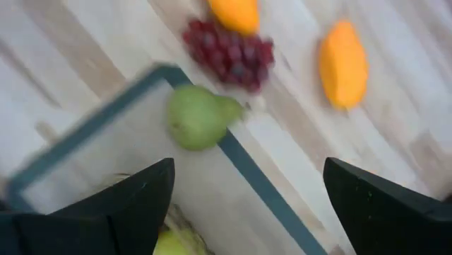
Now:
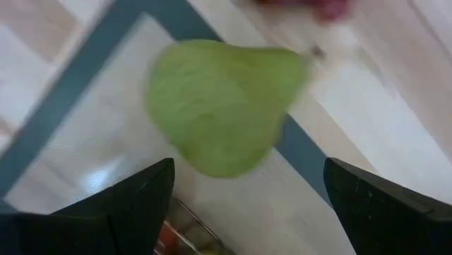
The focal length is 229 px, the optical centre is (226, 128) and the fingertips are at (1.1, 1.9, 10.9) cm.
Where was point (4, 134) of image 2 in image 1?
[43, 139]
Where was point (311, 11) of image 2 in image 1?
[244, 87]
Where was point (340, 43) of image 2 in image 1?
[258, 104]
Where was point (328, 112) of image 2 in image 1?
[253, 136]
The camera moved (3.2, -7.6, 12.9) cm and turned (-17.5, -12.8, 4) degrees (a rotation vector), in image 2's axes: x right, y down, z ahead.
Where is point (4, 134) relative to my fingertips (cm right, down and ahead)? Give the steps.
Same point in image 1: (43, 139)
Lens distortion: small
Without the rotation = (43, 139) rotated by (17.5, 12.8, -4) degrees = (111, 81)
Disparity in x = 111 - 4 = 107 px
Pixels from centre = 111 - 226 = -115 px
Depth = (focal length × move right - pixels from centre × move ahead) / disparity = (229 × 3.2 - (-115) × 12.9) / 107 = (732.8 - (-1483.5)) / 107 = 2216.3 / 107 = 20.7 cm
Right of the camera ≈ -20.3 cm
Down from the camera ≈ 0.6 cm
Offset = (right, down, depth) - fingertips = (-20.3, 0.6, 20.7) - (1.1, 1.9, 10.9) = (-21.4, -1.3, 9.8) cm
Would the fingertips close on that exact spot? no
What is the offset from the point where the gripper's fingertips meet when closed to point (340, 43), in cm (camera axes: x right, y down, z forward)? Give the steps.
Same point in image 1: (258, 104)
Lens distortion: small
Without the rotation = (258, 104) rotated by (17.5, 12.8, -4) degrees = (314, 20)
Disparity in x = 314 - 340 = -26 px
Pixels from centre = 314 - 226 = 88 px
Depth = (focal length × move right - pixels from centre × move ahead) / disparity = (229 × 3.2 - 88 × 12.9) / (-26) = (732.8 - 1135.2) / (-26) = -402.4 / (-26) = 15.5 cm
Right of the camera = (x - centre x) × depth / focal length = (340 - 226) × 15.5 / 229 = 7.7 cm
Down from the camera = (y - centre y) × depth / focal length = (43 - 128) × 15.5 / 229 = -5.8 cm
Offset = (right, down, depth) - fingertips = (7.7, -5.8, 15.5) - (1.1, 1.9, 10.9) = (6.6, -7.7, 4.6) cm
Would the fingertips close on that exact spot? no
